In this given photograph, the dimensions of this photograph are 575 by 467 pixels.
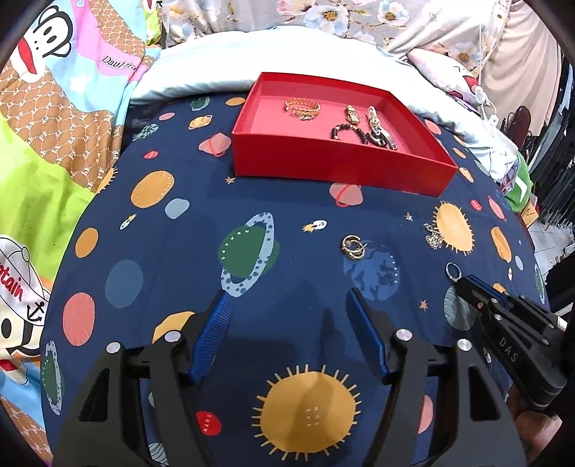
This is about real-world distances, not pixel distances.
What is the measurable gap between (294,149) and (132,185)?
0.18 m

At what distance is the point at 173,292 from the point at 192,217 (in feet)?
0.23

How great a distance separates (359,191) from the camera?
21.7cm

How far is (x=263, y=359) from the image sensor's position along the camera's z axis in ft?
0.41

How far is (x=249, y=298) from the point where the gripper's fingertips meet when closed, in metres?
0.03

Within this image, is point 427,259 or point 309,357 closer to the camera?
point 309,357

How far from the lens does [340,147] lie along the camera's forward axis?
0.597ft

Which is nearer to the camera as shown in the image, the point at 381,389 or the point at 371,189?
the point at 381,389

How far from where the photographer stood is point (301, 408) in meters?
0.11

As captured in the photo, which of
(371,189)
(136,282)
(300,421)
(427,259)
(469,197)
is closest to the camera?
(300,421)

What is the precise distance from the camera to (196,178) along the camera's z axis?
211 mm

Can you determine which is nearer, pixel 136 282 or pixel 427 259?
pixel 136 282

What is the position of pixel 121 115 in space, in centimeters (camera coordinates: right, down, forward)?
(-30.2, -21.5, 27.4)

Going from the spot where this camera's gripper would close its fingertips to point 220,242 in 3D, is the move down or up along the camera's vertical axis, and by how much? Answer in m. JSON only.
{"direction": "up", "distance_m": 0.028}

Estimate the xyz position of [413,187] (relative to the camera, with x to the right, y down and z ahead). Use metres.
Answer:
(0.142, -0.052, 0.217)

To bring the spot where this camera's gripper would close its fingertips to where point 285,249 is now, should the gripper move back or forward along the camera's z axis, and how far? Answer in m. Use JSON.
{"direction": "forward", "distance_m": 0.042}

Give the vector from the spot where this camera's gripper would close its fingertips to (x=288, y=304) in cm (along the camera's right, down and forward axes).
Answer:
(0.1, 1.4, 1.8)

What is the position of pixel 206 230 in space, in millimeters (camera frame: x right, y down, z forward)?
(-67, -3, 176)

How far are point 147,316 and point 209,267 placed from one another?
62 mm

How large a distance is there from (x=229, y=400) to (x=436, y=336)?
0.16 meters

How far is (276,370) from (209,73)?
1.562 ft

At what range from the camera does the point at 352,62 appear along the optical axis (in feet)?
1.75

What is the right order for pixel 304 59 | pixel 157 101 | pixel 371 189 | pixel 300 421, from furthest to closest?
pixel 304 59 → pixel 157 101 → pixel 371 189 → pixel 300 421

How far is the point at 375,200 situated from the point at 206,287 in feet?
0.58

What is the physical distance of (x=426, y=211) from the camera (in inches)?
8.34

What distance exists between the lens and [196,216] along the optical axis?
0.603 ft

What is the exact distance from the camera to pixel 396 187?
219mm
